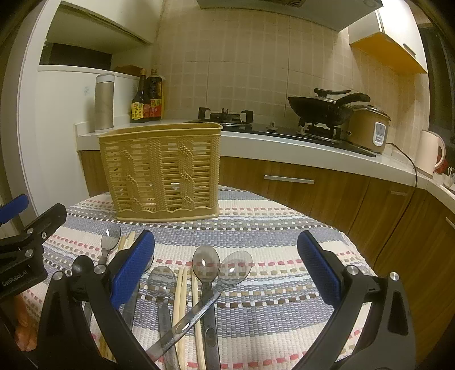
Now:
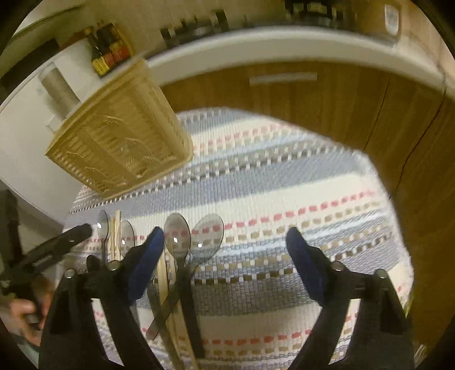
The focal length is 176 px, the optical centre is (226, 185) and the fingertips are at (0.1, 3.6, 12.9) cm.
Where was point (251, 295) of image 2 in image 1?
[274, 317]
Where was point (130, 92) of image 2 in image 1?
[210, 139]
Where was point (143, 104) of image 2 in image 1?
[212, 154]
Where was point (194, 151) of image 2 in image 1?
[221, 211]
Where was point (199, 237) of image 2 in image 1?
[225, 269]
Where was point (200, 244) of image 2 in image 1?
[226, 274]
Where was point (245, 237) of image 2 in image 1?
[266, 273]
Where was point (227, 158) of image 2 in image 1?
[249, 221]
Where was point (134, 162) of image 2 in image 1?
[173, 197]
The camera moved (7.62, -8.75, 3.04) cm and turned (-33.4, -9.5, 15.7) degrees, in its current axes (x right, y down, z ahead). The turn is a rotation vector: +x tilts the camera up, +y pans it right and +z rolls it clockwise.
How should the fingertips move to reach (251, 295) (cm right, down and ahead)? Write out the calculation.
Match in image 1: (274, 317)
Lens distortion: too large to triangulate
Depth by eye ~ 14.7 cm
Right of the camera ~ 2.5 cm
Down from the camera ~ 10.9 cm
Offset = (right, down, depth) - fingertips = (2.5, 10.9, 14.7) - (0.1, 3.6, 12.9) = (2.4, 7.3, 1.8) cm
Would closing now pinch that exact spot? no
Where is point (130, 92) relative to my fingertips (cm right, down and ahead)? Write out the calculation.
Match in image 1: (210, 139)
Lens distortion: too large to triangulate
Depth by eye ~ 13.4 cm
Right of the camera ~ -9.3 cm
Down from the camera ~ -9.1 cm
Offset = (right, down, depth) - fingertips = (-9.3, -9.1, 13.4) - (0.1, 3.6, 12.9) = (-9.4, -12.7, 0.5) cm
Would closing now pinch that exact spot? no
